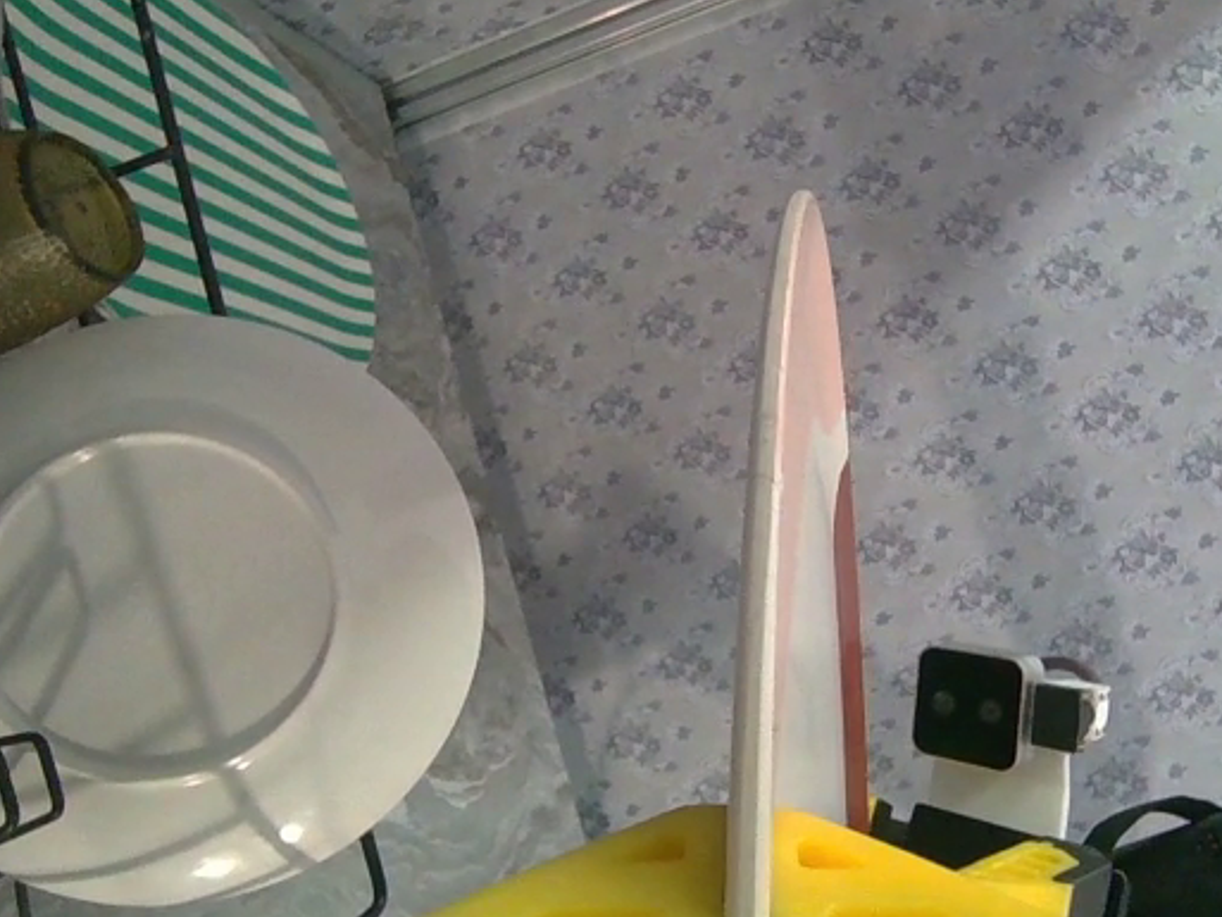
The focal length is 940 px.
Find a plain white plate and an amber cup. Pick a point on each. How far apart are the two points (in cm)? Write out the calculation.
Plain white plate: at (196, 601), depth ≈ 29.8 cm
Amber cup: at (41, 234), depth ≈ 28.6 cm
Offset across the image ≈ 12.2 cm
Depth offset = 29.8 − 28.6 = 1.2 cm
Distance = √(offset across the image² + depth offset²) = √(12.2² + 1.2²) = 12.3 cm
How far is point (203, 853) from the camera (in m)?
0.299
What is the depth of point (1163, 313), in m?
0.721
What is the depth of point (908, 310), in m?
0.761
